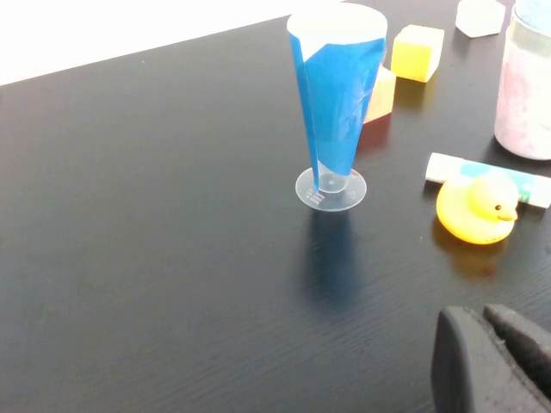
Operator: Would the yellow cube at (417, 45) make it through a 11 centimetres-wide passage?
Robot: Yes
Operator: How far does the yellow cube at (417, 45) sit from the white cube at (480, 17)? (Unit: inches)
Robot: 5.5
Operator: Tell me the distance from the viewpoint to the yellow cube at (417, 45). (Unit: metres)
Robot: 0.466
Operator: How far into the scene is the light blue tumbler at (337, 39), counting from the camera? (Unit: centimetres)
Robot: 28.6
